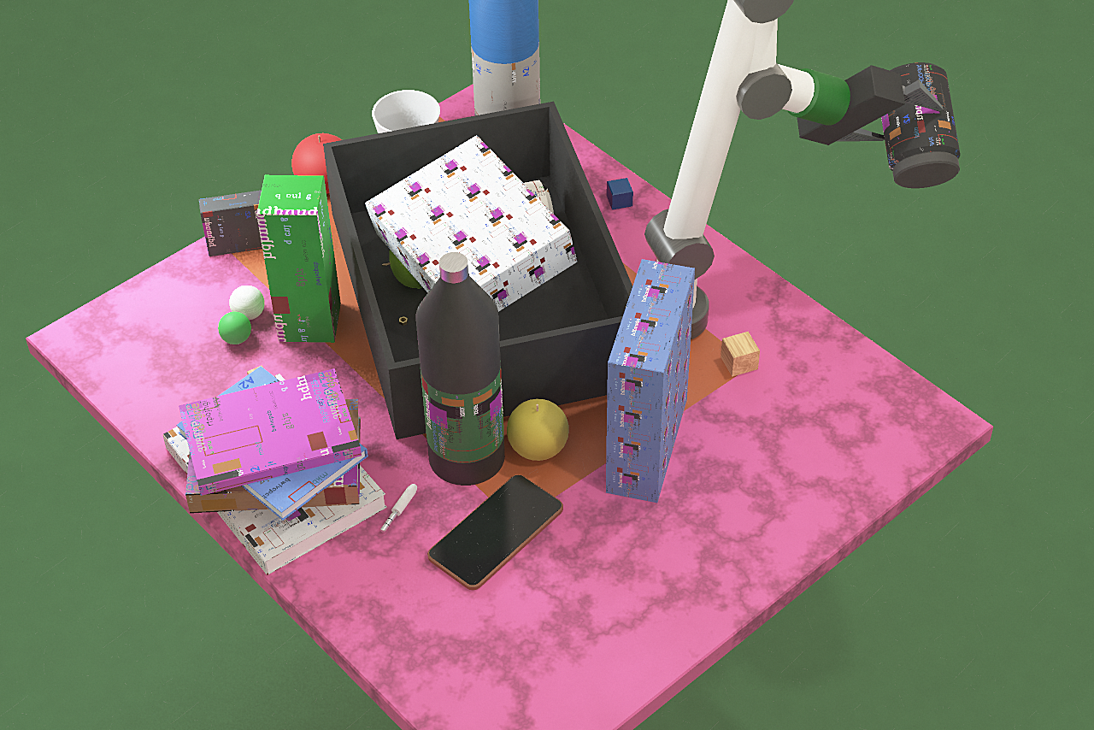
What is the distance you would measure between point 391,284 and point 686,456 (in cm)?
45.3

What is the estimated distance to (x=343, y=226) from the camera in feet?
7.635

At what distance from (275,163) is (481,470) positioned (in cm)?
177.4

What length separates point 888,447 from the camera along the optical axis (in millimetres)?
2183

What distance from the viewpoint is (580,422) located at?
2.214 meters

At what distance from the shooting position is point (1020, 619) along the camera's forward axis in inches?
118.30

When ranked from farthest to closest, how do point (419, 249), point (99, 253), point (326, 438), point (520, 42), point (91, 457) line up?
point (99, 253), point (91, 457), point (520, 42), point (419, 249), point (326, 438)

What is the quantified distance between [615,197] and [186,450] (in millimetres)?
655

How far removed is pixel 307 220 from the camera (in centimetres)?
215.8

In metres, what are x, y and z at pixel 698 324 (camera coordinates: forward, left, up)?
(2.285, -0.183, 0.049)

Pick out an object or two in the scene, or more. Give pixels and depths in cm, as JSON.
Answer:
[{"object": "block", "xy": [740, 354], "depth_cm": 223.9}, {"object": "cube", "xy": [620, 193], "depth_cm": 244.3}]

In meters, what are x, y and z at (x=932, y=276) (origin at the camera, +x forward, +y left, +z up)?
(3.530, -0.717, 0.165)

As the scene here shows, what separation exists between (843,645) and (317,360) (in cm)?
110.6

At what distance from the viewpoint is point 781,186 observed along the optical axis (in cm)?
370.4

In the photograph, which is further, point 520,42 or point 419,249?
point 520,42

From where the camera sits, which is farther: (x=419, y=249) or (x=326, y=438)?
(x=419, y=249)

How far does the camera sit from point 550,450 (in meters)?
2.142

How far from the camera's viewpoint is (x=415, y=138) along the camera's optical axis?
7.867 ft
